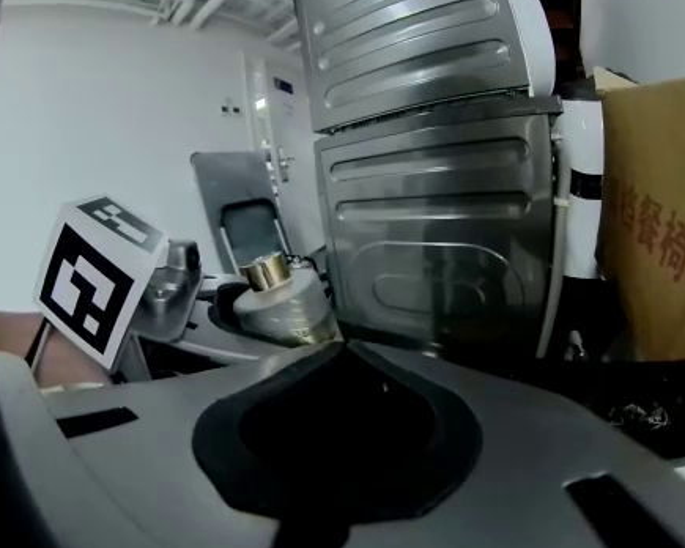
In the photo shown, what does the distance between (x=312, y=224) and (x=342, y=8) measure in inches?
83.78

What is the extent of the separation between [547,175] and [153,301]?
512 mm

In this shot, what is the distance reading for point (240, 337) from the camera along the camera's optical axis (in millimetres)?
140

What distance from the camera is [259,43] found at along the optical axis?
5.070ft

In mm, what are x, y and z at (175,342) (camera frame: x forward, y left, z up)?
(114, 88, -40)

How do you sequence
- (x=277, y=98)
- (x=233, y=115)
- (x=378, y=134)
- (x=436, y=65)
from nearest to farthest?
(x=436, y=65) → (x=378, y=134) → (x=233, y=115) → (x=277, y=98)

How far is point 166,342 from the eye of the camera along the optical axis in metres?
0.11

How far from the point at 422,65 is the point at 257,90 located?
2067 millimetres

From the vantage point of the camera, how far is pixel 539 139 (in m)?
0.28

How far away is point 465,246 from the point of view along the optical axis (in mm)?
427

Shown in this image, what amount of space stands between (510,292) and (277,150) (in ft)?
6.87

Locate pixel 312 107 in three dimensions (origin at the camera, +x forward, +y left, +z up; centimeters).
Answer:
(46.9, 7.2, 38.7)

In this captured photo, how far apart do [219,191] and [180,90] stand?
84.8 centimetres

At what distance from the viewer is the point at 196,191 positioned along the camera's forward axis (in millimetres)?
1483

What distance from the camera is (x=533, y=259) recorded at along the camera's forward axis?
0.36m

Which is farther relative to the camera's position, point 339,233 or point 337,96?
point 339,233

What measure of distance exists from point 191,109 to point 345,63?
5.379 feet

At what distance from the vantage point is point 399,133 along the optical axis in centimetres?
40.0

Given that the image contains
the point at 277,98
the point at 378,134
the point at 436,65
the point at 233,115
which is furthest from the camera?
the point at 277,98

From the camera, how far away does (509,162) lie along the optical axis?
1.058 feet

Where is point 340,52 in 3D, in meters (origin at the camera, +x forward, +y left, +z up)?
(0.375, 0.004, 0.471)

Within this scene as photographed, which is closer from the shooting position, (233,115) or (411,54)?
(411,54)
